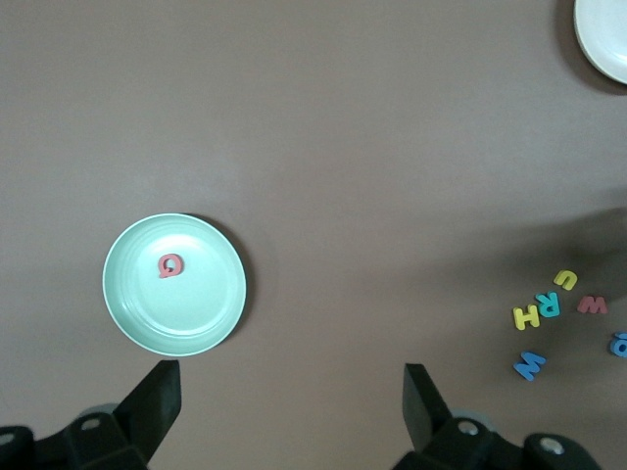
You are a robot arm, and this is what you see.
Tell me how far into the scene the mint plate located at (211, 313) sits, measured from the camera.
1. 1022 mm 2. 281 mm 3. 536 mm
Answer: 3. 536 mm
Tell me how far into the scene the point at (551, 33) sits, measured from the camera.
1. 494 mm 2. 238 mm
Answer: 1. 494 mm
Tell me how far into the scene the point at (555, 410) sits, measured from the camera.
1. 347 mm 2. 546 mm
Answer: 2. 546 mm
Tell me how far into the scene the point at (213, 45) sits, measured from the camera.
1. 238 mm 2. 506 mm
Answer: 2. 506 mm
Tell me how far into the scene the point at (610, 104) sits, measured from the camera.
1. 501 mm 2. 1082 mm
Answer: 1. 501 mm
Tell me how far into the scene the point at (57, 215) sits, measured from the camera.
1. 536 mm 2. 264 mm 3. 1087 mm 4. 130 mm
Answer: 1. 536 mm
